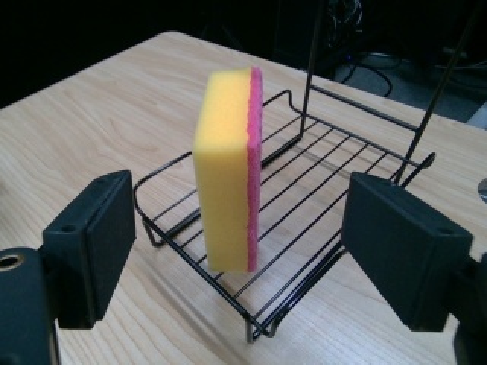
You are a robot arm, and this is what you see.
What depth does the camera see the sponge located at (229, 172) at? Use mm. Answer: about 147 millimeters
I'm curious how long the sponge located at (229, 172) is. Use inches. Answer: about 5 inches
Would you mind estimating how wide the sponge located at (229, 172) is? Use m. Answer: about 0.03 meters
